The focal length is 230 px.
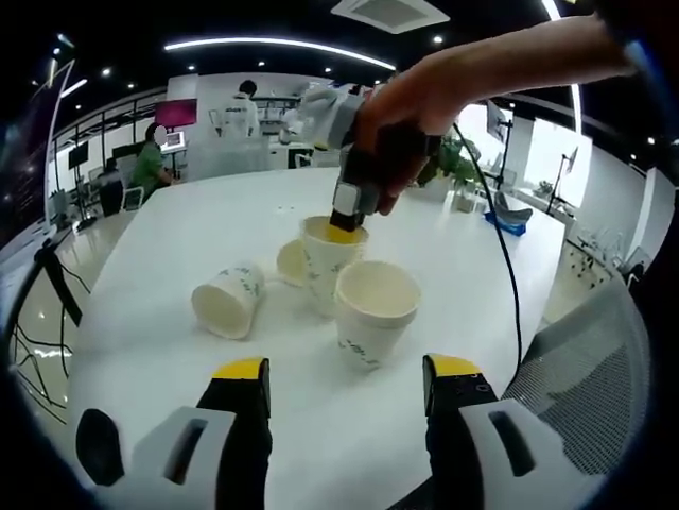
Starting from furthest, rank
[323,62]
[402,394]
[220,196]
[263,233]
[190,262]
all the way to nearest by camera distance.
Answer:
[323,62], [220,196], [263,233], [190,262], [402,394]

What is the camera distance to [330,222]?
0.242 meters

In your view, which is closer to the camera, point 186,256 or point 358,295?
point 358,295

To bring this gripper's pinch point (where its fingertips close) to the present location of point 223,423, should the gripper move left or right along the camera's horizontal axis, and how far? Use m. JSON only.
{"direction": "left", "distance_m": 0.037}

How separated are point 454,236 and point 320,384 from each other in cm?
50.5

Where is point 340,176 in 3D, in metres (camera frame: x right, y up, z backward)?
(-0.005, 0.077, -0.214)

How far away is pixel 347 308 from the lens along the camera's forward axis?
17.2 centimetres

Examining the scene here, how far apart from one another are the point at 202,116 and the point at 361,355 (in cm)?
473.6

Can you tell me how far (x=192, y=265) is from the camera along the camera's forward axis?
0.330 meters

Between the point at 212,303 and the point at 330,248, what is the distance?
139mm

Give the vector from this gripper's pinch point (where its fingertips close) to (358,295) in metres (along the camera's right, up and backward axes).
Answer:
(0.014, 0.013, -0.081)

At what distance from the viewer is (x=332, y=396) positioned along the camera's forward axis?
0.183 m

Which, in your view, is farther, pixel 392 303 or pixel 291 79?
pixel 291 79

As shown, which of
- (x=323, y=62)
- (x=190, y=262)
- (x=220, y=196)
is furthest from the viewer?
(x=323, y=62)

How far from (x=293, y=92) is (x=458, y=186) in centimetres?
476.5

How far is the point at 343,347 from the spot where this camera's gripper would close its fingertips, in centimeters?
9.2

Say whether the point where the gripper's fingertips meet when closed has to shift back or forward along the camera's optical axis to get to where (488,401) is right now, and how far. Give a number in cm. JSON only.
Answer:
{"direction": "back", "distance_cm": 6.6}

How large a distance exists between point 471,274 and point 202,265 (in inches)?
19.76

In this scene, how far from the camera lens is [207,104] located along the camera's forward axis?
294.7cm

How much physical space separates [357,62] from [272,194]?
15.869 ft

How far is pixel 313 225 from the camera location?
24.4 cm

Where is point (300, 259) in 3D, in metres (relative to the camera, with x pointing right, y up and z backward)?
(-0.060, -0.006, -0.300)

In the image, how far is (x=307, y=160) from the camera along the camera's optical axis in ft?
7.959

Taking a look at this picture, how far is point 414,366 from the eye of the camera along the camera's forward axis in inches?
8.64

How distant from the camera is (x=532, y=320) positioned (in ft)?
0.925

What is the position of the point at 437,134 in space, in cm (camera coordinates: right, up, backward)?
(9.1, 11.9, -18.6)

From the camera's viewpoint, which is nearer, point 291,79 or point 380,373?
point 380,373
